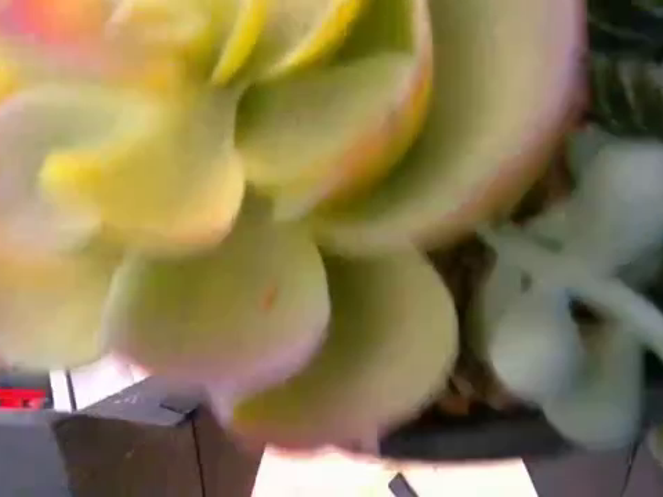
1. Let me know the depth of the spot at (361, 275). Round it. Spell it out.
six centimetres
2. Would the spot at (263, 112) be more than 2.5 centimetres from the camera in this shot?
yes
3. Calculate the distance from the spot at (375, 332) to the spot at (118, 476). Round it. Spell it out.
three centimetres
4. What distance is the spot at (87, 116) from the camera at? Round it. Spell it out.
five centimetres
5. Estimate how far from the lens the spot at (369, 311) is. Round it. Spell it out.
six centimetres
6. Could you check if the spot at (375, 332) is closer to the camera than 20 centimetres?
yes
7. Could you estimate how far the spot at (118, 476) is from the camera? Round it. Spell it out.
five centimetres
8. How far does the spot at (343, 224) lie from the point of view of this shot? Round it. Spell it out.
six centimetres
